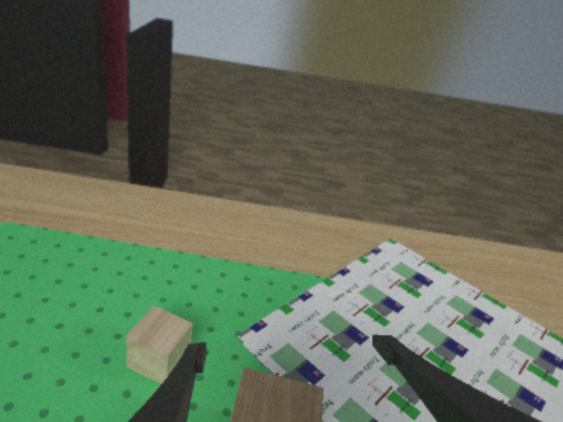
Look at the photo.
Say the depth of the point at <228, 175>.
[a] 4.69 meters [b] 1.12 meters [c] 9.61 meters [d] 2.29 meters
d
Say the depth of the block at <157, 343>.
[a] 0.23 meters [b] 0.13 meters
a
Say the depth of the point at <107, 271>.
[a] 2.43 meters [b] 1.23 meters [c] 0.62 meters [d] 0.31 meters
d
Say the depth of the point at <432, 183>.
[a] 2.68 meters [b] 1.74 meters
a
Say the depth of the point at <130, 250>.
[a] 0.34 meters [b] 0.54 meters [c] 0.86 meters
a
Say the depth of the point at <350, 246>.
[a] 1.94 meters [b] 0.41 meters [c] 0.89 meters [d] 4.24 meters
b
